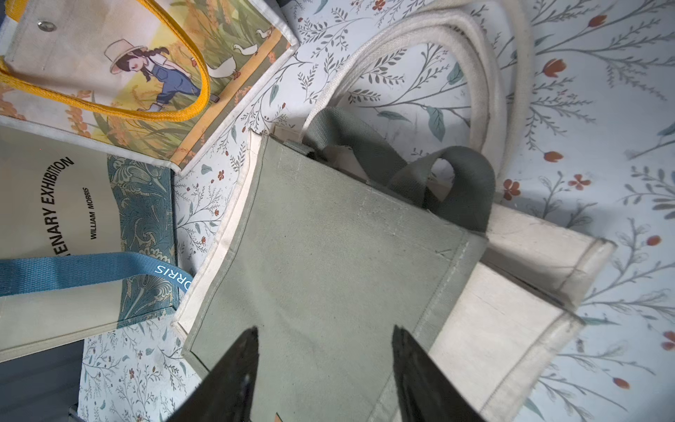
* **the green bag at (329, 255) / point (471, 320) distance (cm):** 12.5
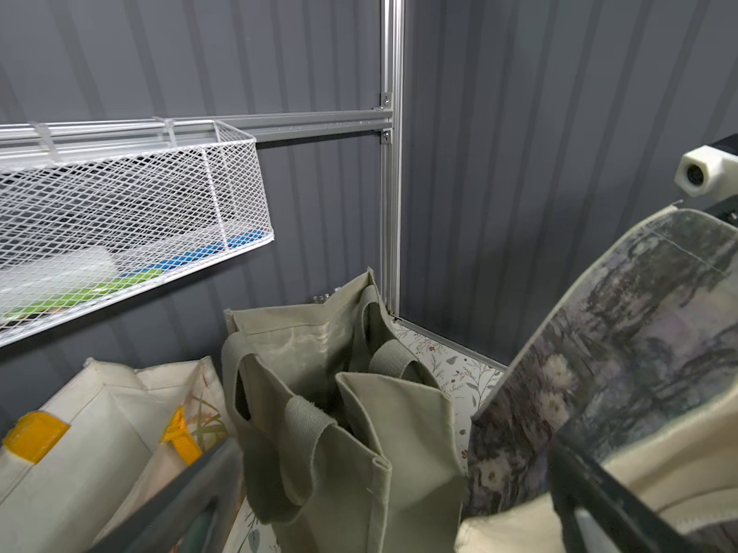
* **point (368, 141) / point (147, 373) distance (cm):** 50.7
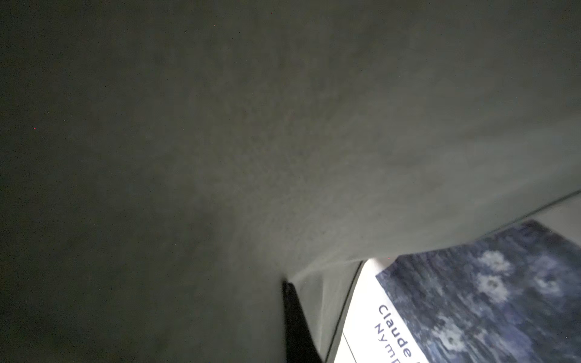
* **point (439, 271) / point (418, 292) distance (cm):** 3.3
